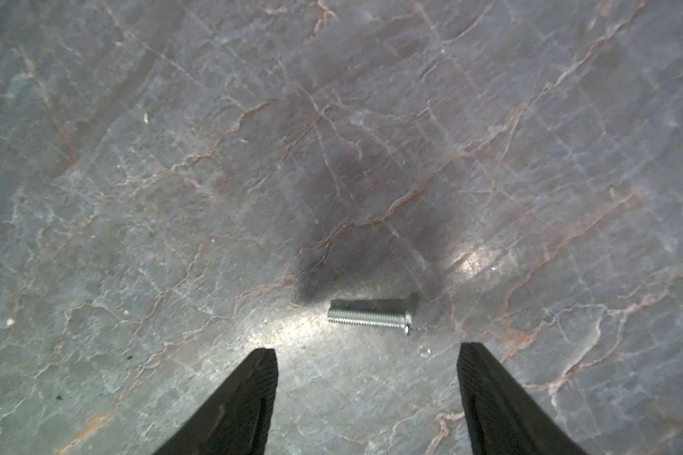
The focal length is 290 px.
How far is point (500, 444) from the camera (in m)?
0.073
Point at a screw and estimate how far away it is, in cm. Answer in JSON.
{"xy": [340, 315], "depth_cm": 11.4}
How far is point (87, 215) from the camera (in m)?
0.113
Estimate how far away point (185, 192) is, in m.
0.109
